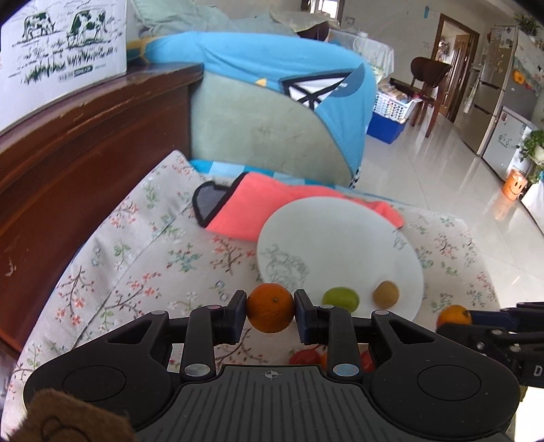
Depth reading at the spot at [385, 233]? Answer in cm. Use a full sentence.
The distance from the camera to the spot at [385, 233] comes out to 31.9 cm.

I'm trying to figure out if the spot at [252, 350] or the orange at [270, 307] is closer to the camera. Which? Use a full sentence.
Of the spot at [252, 350] and the orange at [270, 307], the shallower in depth is the orange at [270, 307].

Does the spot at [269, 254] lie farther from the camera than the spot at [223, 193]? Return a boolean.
False

